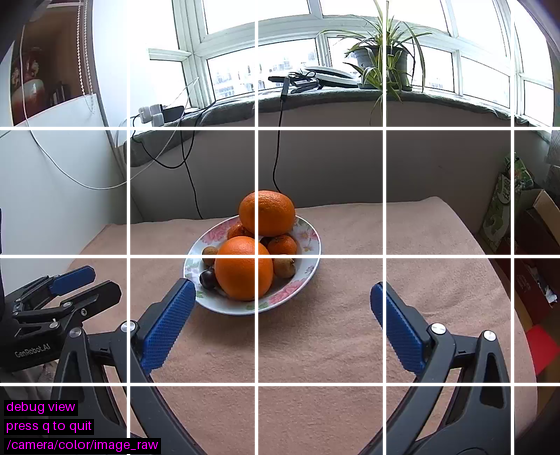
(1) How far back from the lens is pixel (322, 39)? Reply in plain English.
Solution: The camera sees pixel (322, 39) at a depth of 83.5 centimeters.
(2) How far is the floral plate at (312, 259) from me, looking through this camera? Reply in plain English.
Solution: From where the picture was taken, the floral plate at (312, 259) is about 24.3 centimeters away.
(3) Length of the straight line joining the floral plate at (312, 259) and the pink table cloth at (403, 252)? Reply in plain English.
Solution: The straight-line distance between the floral plate at (312, 259) and the pink table cloth at (403, 252) is 13.0 centimeters.
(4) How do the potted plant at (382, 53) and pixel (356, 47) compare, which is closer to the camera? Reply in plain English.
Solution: Depth-wise, of the potted plant at (382, 53) and pixel (356, 47), the nearer is the potted plant at (382, 53).
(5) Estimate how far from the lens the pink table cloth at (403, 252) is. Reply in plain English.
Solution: Measured from the camera, the pink table cloth at (403, 252) is 25.6 centimeters away.
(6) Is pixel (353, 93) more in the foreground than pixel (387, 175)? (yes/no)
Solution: yes
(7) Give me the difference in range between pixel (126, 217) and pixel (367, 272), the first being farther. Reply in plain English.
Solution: How much farther pixel (126, 217) is than pixel (367, 272) from the camera: 31.4 centimeters.
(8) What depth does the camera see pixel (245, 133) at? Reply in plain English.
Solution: In this image, the depth of pixel (245, 133) is roughly 44.5 centimeters.
